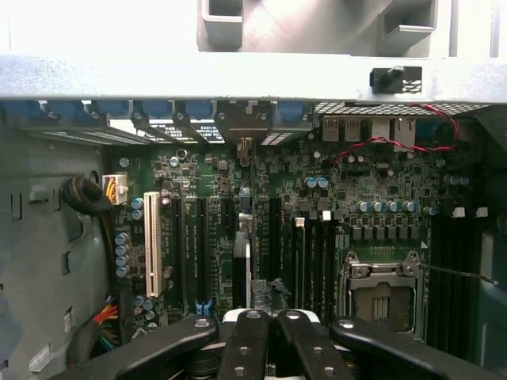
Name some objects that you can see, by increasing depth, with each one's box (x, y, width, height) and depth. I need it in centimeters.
1. blue plastic latch: [48, 101, 38, 18], 14.1 cm
2. blue plastic latch: [92, 101, 36, 16], 14.1 cm
3. blue plastic latch: [134, 101, 39, 18], 14.2 cm
4. blue plastic latch: [1, 101, 40, 17], 14.3 cm
5. blue plastic latch: [185, 101, 28, 19], 14.3 cm
6. blue plastic latch: [277, 101, 28, 21], 14.4 cm
7. white expansion slot: [143, 192, 20, 105], 25.0 cm
8. blue silver capacitor: [131, 198, 13, 12], 25.6 cm
9. blue silver capacitor: [132, 210, 11, 11], 25.6 cm
10. blue silver capacitor: [116, 266, 13, 12], 25.8 cm
11. blue silver capacitor: [115, 245, 14, 11], 25.8 cm
12. blue silver capacitor: [115, 232, 14, 13], 25.8 cm
13. blue silver capacitor: [116, 255, 12, 12], 25.8 cm
14. blue silver capacitor: [317, 177, 12, 12], 25.9 cm
15. black memory slot: [172, 200, 15, 105], 25.9 cm
16. blue silver capacitor: [133, 295, 12, 12], 26.1 cm
17. black memory slot: [221, 198, 15, 41], 26.2 cm
18. blue silver capacitor: [143, 298, 11, 13], 26.2 cm
19. black memory slot: [269, 198, 13, 82], 26.4 cm
20. black memory slot: [196, 198, 14, 104], 26.6 cm

